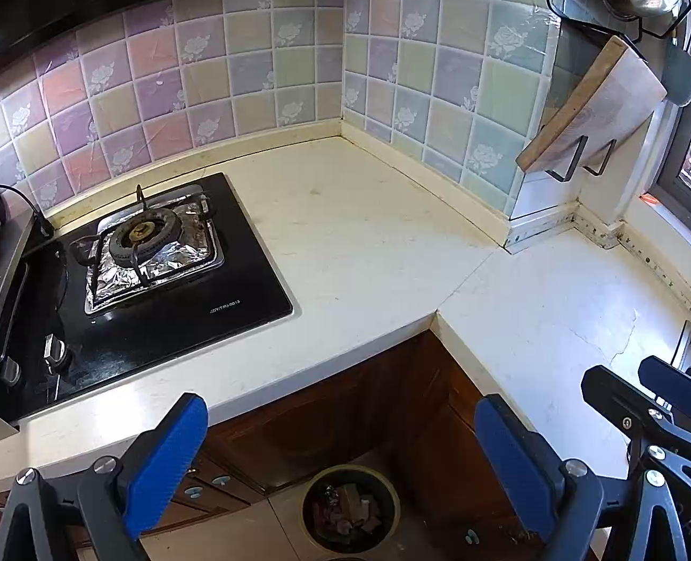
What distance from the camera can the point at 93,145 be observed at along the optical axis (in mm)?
495

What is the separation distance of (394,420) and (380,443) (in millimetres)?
214

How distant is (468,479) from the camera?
44.0cm

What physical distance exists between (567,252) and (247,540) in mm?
1101

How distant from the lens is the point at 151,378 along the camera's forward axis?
307 mm

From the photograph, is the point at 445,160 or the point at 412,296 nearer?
the point at 412,296

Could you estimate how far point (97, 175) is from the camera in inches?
21.19

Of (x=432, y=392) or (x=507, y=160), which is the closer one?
(x=507, y=160)

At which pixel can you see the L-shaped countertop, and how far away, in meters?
[365,243], 0.475 meters

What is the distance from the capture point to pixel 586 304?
405mm

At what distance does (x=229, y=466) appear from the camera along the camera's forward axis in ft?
1.59

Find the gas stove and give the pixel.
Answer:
(147, 275)

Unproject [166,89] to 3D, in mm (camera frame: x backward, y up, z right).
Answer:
(-517, 402, -360)

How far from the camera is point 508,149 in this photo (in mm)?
414

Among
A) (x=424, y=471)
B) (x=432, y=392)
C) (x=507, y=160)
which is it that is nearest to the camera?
(x=507, y=160)

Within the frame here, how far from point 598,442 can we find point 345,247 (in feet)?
1.39

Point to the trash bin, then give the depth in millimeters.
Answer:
[351,508], 746 millimeters

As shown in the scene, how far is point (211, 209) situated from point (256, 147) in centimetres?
28.1

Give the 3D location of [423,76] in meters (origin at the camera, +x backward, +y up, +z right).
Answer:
(-0.492, 0.367, 0.140)

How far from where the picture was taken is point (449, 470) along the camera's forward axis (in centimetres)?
50.0
